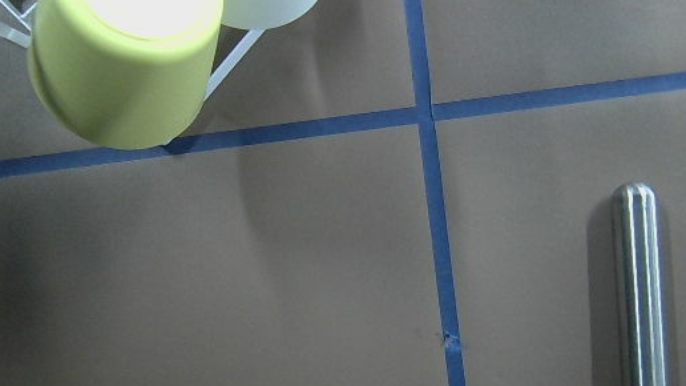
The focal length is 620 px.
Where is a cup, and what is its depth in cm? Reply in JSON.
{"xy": [129, 11], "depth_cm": 20.3}
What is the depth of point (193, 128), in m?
0.361
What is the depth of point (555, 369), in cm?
36.4
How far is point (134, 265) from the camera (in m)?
0.367
